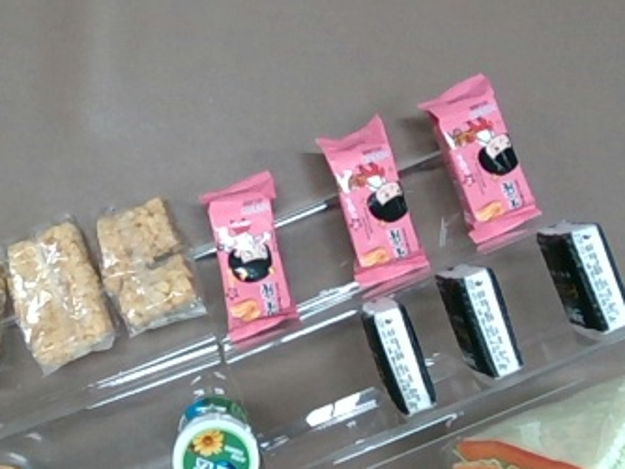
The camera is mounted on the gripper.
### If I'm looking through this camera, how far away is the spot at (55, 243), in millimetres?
570 mm or so.

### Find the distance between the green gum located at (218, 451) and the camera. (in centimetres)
44.5 cm, roughly.

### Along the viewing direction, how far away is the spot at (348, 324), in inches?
Around 24.8 in.

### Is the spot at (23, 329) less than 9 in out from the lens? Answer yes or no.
No

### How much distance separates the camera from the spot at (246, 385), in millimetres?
Roughly 614 mm.

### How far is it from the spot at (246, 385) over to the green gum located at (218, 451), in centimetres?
My estimate is 16.9 cm.

